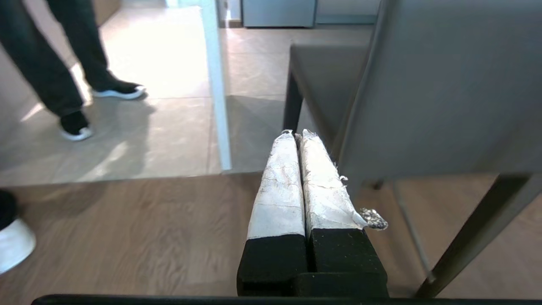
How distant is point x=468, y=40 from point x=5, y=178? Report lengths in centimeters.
150.7 centimeters
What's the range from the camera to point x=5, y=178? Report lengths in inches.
42.3 inches
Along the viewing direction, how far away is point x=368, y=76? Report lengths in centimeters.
29.5 centimeters
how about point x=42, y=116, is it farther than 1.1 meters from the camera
Yes
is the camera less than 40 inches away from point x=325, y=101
Yes
